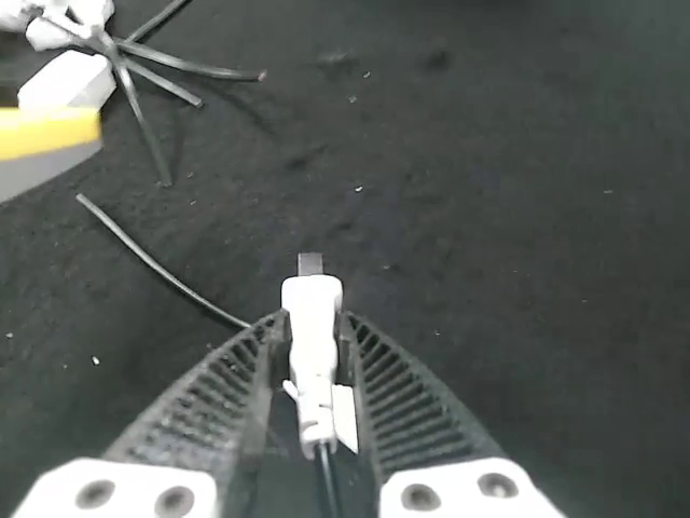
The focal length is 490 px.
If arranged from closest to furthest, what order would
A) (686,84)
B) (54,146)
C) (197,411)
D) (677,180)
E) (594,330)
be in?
(197,411)
(54,146)
(594,330)
(677,180)
(686,84)

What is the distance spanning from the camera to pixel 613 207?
0.232m

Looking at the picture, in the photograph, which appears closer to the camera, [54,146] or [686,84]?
[54,146]

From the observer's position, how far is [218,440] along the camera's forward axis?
84mm

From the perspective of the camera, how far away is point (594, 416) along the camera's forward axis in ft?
0.624

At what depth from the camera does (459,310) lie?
211 mm

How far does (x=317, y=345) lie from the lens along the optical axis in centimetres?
11.9

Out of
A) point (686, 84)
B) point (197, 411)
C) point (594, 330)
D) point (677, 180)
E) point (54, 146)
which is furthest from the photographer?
point (686, 84)

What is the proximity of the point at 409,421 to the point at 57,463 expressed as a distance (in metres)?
0.165

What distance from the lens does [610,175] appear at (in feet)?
0.790

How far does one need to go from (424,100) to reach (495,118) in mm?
39

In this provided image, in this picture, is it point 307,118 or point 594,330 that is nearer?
point 594,330

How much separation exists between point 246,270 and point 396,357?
128 millimetres

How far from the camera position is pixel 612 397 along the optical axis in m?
0.193

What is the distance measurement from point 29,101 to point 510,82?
0.837 feet

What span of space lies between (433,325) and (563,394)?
0.056 metres

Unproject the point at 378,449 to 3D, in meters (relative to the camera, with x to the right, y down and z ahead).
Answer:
(0.007, 0.033, 0.083)

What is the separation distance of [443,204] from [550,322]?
0.071m

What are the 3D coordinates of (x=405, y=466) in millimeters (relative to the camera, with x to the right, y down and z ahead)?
(11, 35, 79)

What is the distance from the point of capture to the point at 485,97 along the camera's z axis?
26.6cm

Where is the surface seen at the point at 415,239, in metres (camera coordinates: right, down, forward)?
(0.036, -0.006, 0.228)

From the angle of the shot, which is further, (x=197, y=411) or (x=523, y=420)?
(x=523, y=420)

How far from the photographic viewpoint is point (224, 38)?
0.293 metres
